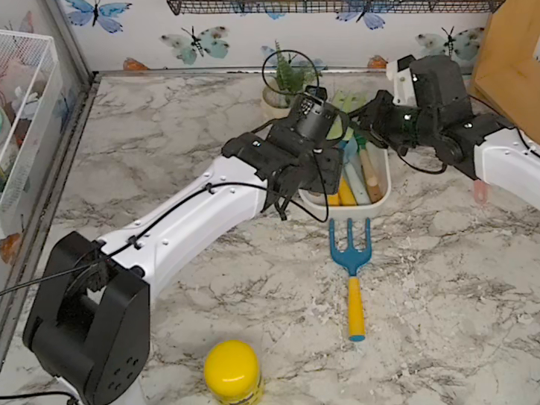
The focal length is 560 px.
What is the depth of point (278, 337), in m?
0.877
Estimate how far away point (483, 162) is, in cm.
66.8
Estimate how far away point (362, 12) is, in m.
1.166
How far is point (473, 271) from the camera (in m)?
0.947
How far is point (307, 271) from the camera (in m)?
0.945
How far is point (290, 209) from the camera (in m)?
1.024
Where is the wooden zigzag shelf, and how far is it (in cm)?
(538, 101), 108.9 cm
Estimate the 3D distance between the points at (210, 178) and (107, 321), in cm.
17.4
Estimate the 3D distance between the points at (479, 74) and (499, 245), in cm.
34.1
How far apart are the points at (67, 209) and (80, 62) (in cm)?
35.2
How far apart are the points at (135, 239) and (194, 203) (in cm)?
7.2
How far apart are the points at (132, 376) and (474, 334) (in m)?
0.567
